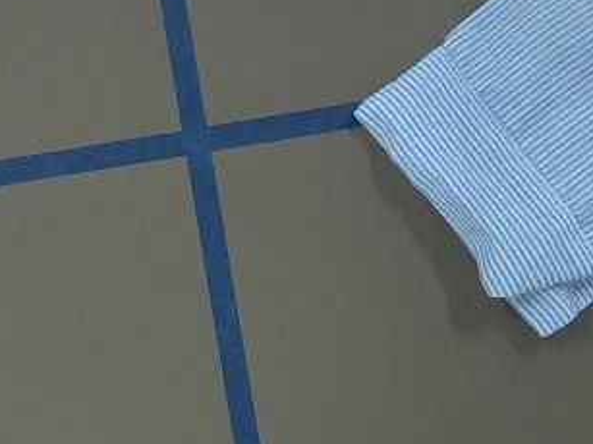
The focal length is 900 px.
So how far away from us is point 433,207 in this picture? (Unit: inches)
14.1 inches
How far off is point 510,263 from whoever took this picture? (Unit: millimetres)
342 millimetres
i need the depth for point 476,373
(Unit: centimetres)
35.4 centimetres
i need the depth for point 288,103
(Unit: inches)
14.0 inches
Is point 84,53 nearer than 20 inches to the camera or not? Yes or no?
yes
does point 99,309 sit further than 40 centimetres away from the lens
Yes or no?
no
